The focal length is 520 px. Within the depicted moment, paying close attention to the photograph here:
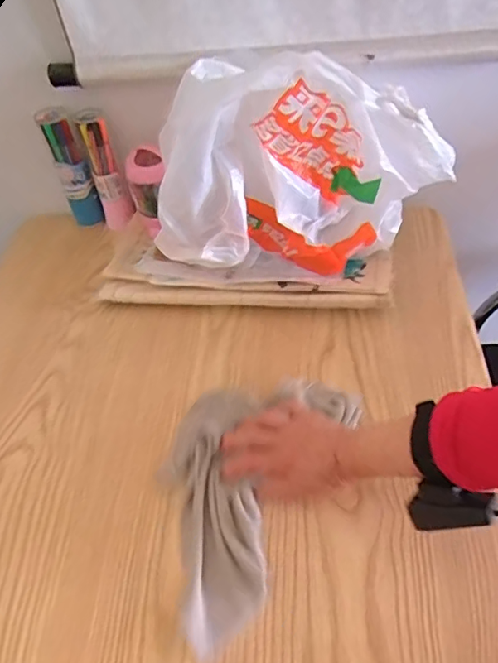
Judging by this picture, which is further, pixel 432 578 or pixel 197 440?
pixel 197 440

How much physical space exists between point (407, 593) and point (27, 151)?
1008mm

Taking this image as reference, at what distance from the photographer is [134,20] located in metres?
0.68

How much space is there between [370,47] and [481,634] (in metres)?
0.70

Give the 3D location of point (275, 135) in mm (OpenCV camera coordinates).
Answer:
(30, -217, 595)

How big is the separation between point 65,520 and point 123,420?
0.12m

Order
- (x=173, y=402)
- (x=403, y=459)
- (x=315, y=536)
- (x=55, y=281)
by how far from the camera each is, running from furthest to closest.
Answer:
1. (x=55, y=281)
2. (x=173, y=402)
3. (x=315, y=536)
4. (x=403, y=459)

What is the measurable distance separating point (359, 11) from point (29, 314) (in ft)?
1.90

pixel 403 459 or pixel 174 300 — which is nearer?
pixel 403 459

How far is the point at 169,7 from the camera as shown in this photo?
664 millimetres

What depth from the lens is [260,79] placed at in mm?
548

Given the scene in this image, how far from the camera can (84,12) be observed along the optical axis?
67.8 centimetres

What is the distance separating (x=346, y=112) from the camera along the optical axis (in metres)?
0.59

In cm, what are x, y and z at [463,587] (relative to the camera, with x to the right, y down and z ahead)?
(19.4, 23.2, 45.2)

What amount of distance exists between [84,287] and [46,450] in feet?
0.83

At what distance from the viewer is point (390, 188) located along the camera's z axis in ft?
2.15

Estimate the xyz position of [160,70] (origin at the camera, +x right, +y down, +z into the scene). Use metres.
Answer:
(-0.117, -0.345, 0.722)

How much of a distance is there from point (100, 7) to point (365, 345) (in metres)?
0.53

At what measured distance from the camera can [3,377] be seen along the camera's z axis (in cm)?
66.8

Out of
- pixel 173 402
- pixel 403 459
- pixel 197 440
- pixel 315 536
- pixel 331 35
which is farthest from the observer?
pixel 331 35

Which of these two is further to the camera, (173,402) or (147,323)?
(147,323)

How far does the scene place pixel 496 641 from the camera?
42.1 centimetres

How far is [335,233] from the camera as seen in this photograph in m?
0.73
